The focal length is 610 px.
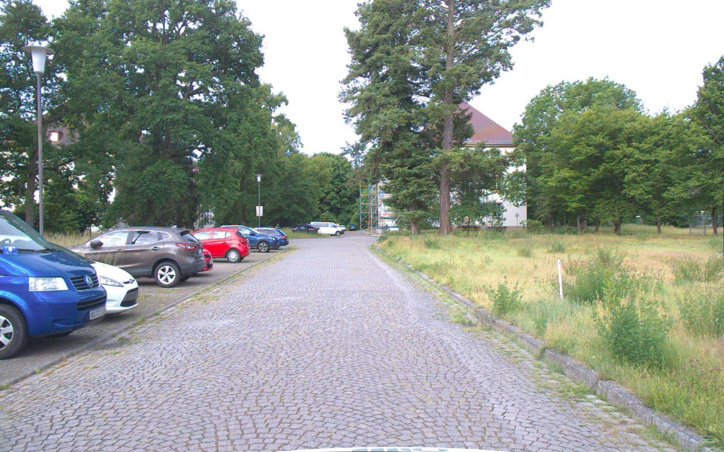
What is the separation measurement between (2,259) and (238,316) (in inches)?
161

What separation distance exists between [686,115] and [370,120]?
75.5ft

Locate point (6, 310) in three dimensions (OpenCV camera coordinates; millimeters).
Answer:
(-4547, 1060, 7670)

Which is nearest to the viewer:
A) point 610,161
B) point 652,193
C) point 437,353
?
point 437,353

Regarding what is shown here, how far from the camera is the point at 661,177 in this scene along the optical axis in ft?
154

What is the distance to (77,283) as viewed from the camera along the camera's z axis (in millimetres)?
8409

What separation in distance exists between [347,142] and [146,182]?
707 inches

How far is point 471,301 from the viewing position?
12.0m

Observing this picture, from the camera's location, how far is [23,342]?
7740mm

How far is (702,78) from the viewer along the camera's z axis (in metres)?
40.2

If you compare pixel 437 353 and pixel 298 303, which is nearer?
pixel 437 353

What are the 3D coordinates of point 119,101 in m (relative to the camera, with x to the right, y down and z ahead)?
(-19.93, -9.23, 48.84)

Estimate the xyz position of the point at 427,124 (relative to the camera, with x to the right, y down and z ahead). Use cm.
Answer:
(511, -802, 5245)

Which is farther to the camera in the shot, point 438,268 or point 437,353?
point 438,268

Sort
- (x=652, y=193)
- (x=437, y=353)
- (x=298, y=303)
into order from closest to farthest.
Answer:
1. (x=437, y=353)
2. (x=298, y=303)
3. (x=652, y=193)

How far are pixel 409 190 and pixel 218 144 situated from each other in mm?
18596

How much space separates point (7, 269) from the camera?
768cm

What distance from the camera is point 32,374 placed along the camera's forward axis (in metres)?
6.93

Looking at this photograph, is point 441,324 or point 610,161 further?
point 610,161

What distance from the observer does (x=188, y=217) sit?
7457 centimetres

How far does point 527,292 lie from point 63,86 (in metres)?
42.4

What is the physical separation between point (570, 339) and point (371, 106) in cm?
4237

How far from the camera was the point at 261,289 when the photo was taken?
50.5ft
